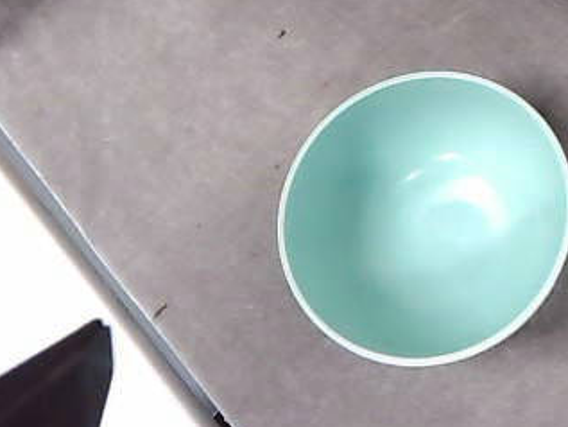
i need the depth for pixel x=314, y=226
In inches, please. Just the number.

14

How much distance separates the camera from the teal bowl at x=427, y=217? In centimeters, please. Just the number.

37

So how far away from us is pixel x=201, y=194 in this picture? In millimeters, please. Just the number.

426

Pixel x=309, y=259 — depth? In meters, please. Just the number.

0.35

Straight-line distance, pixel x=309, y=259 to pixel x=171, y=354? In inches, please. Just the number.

4

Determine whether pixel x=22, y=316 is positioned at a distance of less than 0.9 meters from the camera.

yes

